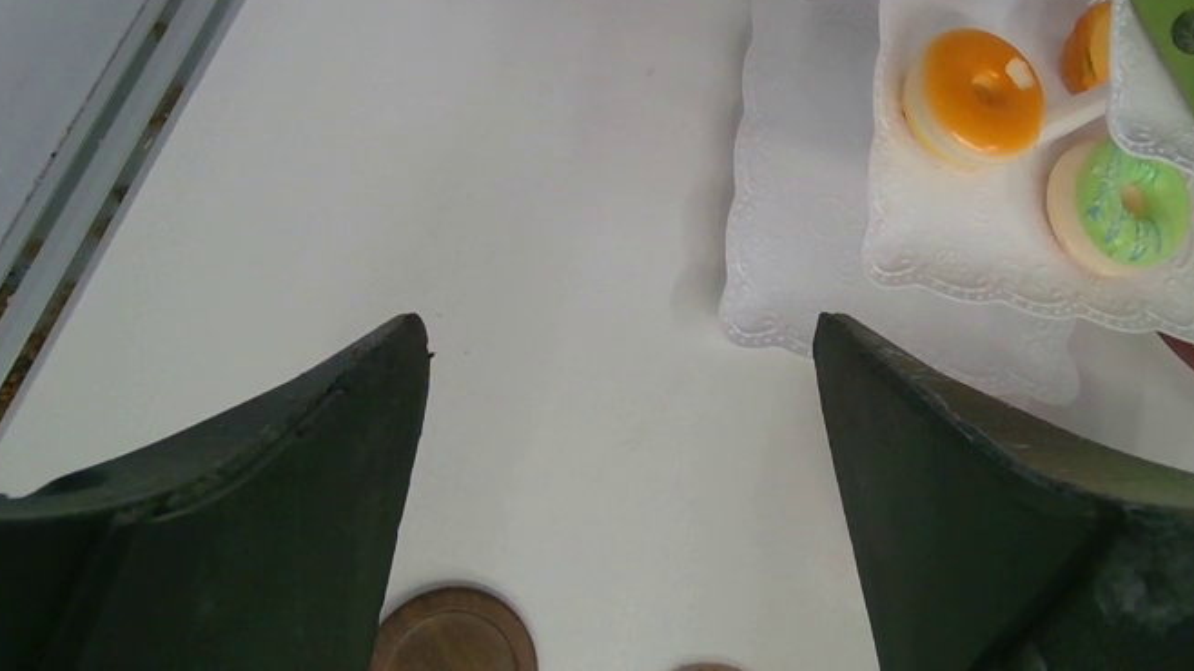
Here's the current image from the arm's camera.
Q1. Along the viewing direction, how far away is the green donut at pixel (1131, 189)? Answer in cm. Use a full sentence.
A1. The depth at the green donut at pixel (1131, 189) is 37.0 centimeters.

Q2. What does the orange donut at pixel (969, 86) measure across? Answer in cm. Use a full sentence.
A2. From the image, the width of the orange donut at pixel (969, 86) is estimated at 6.6 centimeters.

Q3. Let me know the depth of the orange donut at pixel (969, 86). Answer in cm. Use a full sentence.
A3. From where the picture was taken, the orange donut at pixel (969, 86) is about 36.0 centimeters away.

